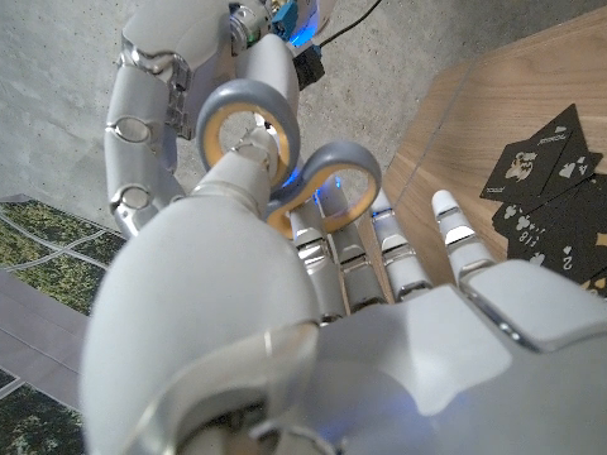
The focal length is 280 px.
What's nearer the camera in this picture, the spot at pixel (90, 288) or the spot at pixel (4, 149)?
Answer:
The spot at pixel (90, 288).
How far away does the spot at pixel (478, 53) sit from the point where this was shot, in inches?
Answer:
27.1 inches.
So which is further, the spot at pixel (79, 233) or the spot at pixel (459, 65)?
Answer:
The spot at pixel (79, 233).
